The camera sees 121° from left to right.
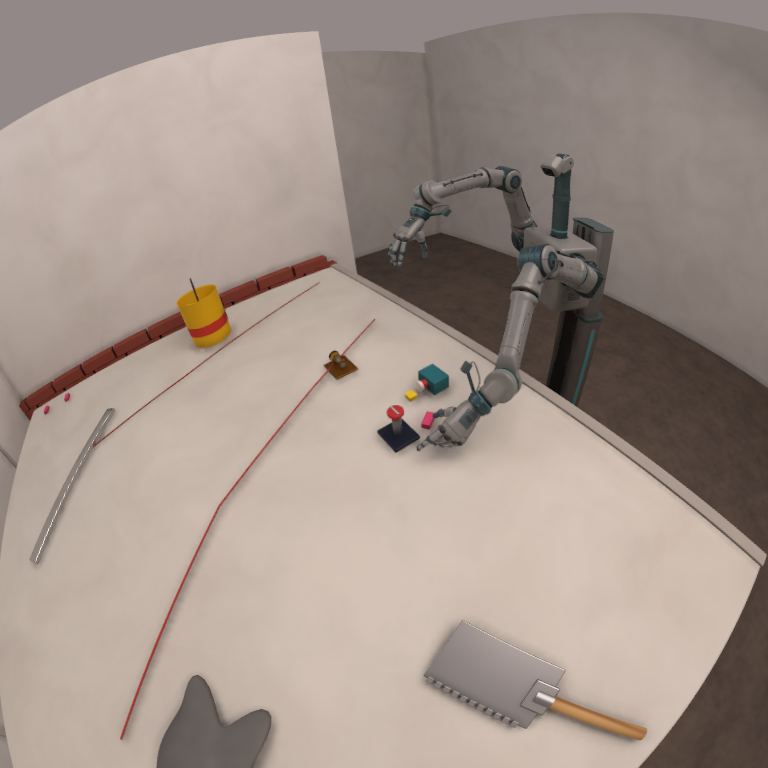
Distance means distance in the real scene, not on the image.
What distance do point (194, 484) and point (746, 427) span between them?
2.994 meters

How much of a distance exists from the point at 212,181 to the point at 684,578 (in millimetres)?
2351

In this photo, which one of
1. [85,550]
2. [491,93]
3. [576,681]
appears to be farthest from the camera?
[491,93]

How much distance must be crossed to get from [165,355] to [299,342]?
2.250 ft

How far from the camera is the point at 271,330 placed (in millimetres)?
1482

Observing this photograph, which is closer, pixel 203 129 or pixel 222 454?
pixel 222 454

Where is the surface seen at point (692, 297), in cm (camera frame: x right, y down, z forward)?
(249.6, -70.0, 213.2)

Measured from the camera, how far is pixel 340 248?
215.4 cm

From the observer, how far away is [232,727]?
0.408m

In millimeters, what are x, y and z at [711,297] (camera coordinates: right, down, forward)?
(2574, -680, 1973)

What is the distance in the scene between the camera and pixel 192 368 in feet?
4.406

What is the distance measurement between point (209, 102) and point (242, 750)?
7.621 feet

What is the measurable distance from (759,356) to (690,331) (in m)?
0.675

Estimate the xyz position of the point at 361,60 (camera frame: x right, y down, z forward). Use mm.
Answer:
(-239, -3435, 2770)

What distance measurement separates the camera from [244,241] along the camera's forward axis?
1.800 meters

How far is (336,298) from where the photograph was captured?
1.633m

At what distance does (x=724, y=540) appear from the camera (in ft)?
1.767

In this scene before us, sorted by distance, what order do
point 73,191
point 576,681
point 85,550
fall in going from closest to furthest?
point 576,681
point 85,550
point 73,191

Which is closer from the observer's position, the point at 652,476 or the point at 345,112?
the point at 652,476

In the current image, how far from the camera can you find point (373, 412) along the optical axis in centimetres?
103.8

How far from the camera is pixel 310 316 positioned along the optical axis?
1.530 metres

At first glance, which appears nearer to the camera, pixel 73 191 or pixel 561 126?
pixel 73 191

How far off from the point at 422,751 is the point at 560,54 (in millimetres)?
4028
